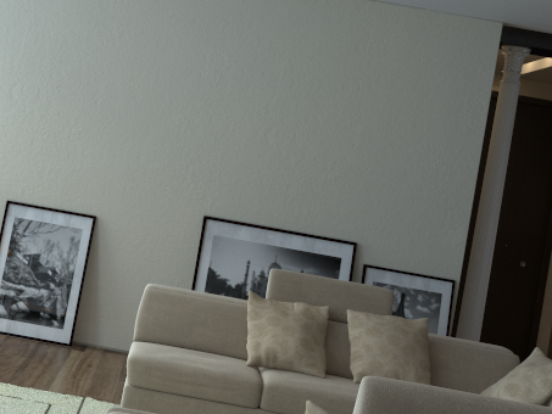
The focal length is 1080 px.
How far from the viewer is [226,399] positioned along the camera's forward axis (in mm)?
6142

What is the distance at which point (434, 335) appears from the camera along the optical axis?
710cm

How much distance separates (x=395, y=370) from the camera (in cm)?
661

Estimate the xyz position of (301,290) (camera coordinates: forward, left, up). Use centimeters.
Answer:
(688, -15, -52)

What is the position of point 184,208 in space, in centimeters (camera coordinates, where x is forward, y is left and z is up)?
(829, 70, -1)

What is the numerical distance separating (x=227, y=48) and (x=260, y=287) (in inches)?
72.8

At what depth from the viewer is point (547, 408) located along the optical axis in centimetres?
346

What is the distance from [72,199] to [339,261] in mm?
2090

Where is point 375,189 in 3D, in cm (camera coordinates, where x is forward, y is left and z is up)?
(841, -76, 14)

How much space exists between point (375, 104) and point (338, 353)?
238 centimetres

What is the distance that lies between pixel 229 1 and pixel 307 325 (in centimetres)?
285

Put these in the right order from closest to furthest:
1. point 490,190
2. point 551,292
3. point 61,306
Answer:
point 61,306, point 490,190, point 551,292

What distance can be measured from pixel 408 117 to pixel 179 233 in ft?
6.45

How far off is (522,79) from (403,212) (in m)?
3.66

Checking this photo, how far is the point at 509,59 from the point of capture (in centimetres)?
891

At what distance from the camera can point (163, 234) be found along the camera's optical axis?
8.28 meters

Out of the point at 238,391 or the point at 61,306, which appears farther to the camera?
the point at 61,306

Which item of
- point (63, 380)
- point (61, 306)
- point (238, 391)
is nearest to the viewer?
point (238, 391)

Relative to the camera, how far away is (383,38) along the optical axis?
8376mm

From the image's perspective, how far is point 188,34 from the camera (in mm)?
8242

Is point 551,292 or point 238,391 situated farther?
point 551,292

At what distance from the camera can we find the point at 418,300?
842 centimetres

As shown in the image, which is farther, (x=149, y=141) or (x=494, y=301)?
(x=494, y=301)
